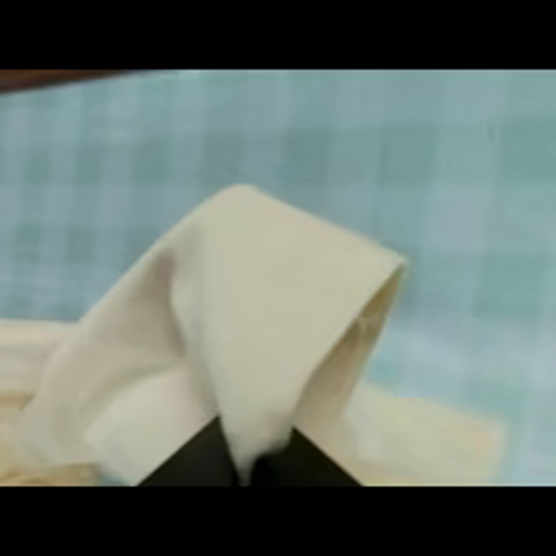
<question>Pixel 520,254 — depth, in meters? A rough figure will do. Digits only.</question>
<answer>0.34</answer>
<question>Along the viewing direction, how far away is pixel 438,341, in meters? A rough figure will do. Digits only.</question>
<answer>0.37</answer>
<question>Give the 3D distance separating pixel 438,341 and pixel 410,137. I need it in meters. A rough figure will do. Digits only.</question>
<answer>0.13</answer>
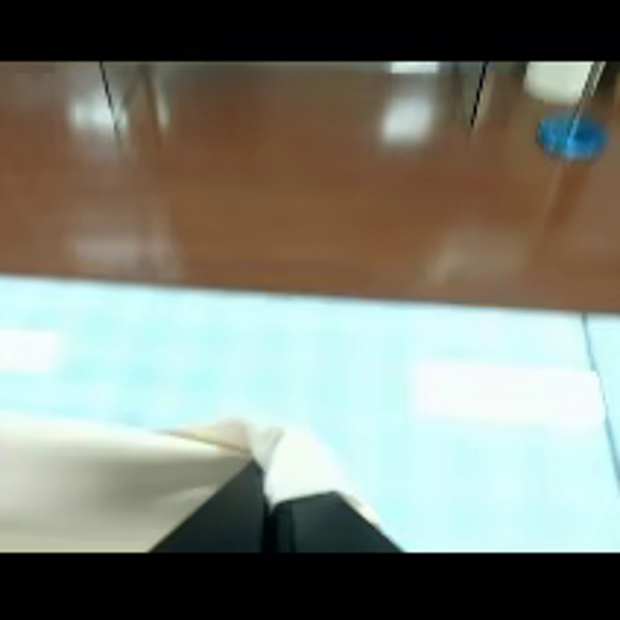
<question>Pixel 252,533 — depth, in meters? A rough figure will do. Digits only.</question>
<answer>0.14</answer>
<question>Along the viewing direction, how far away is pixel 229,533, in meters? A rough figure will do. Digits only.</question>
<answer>0.14</answer>
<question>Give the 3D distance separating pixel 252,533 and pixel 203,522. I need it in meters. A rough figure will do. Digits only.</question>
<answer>0.01</answer>
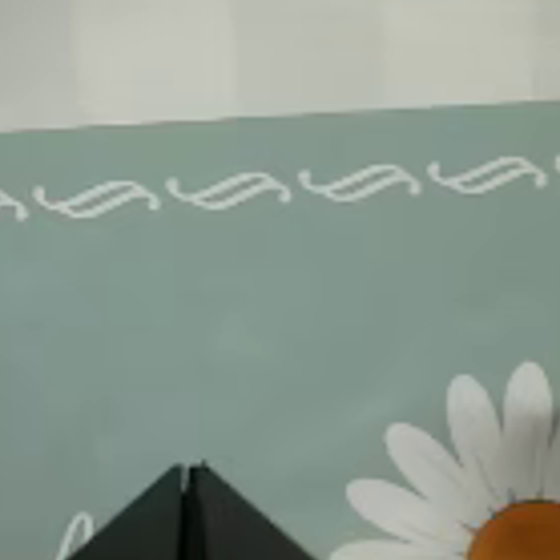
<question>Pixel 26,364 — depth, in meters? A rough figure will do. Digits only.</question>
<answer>0.26</answer>
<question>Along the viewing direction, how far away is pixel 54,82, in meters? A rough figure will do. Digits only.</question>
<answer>0.25</answer>
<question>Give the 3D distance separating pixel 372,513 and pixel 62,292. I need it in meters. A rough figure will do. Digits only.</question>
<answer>0.12</answer>
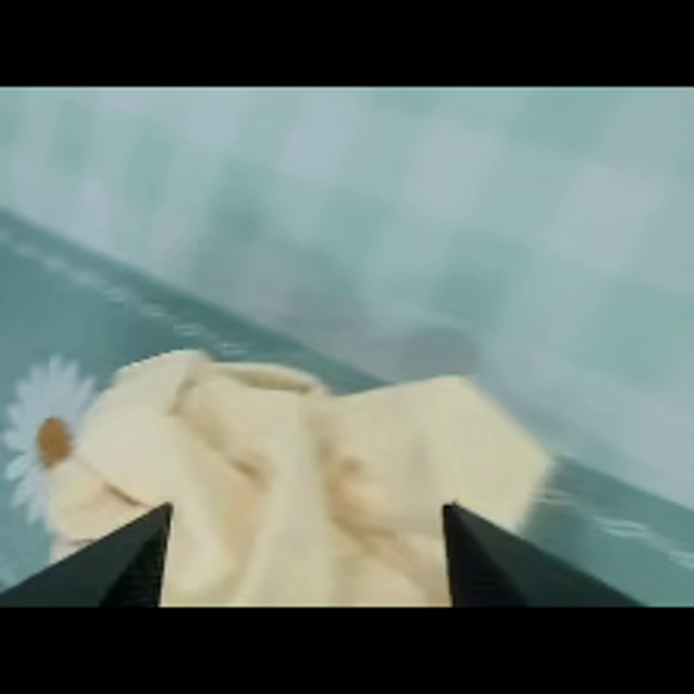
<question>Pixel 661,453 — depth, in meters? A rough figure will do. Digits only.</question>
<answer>0.30</answer>
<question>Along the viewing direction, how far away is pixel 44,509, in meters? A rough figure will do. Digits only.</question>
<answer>0.53</answer>
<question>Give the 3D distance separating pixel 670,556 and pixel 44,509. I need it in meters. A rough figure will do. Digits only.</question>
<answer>0.42</answer>
